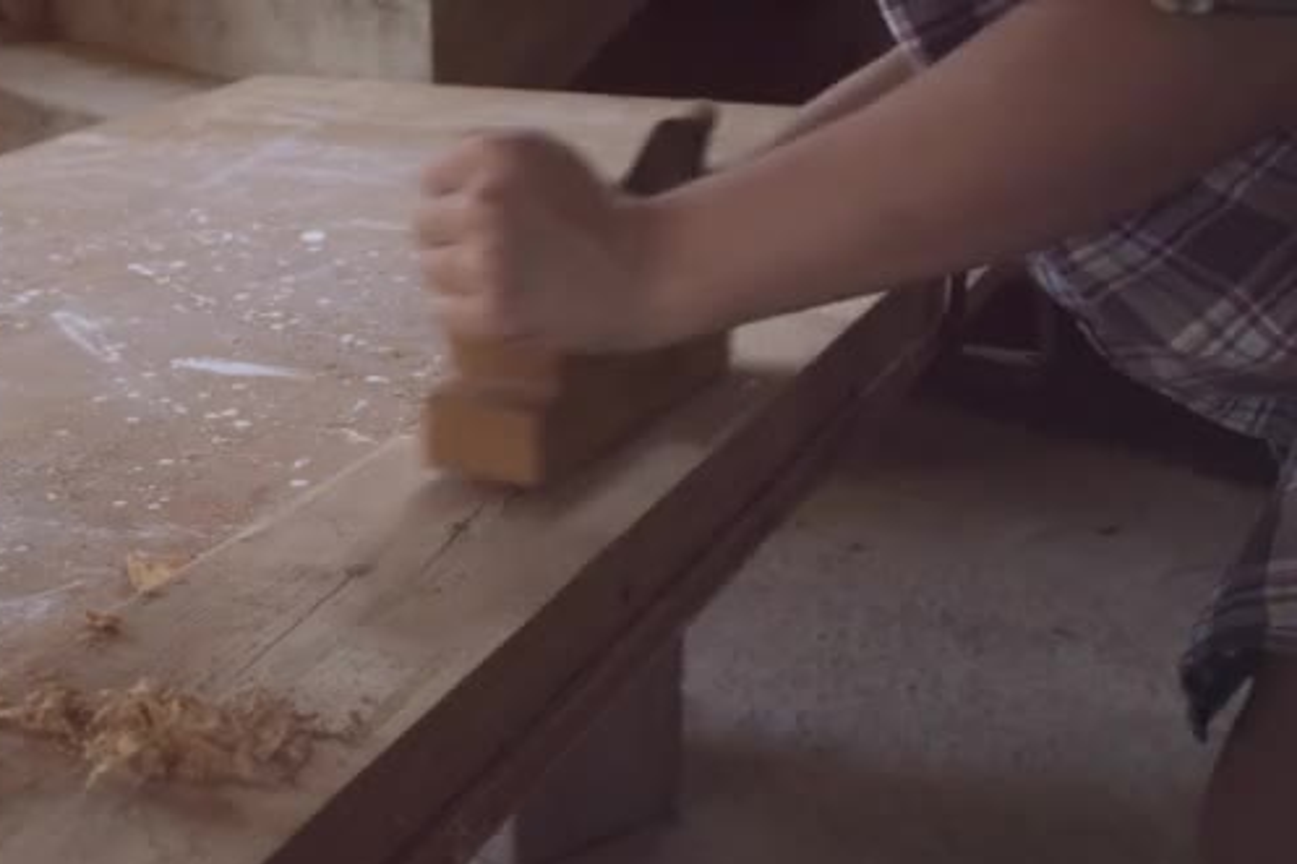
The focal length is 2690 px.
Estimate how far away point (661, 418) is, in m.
1.288
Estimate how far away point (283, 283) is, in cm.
149.6
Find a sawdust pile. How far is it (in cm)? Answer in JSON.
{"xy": [165, 732], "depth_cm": 103.1}
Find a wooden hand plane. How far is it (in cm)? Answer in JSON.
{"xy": [572, 390], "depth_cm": 119.8}
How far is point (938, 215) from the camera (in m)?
1.063
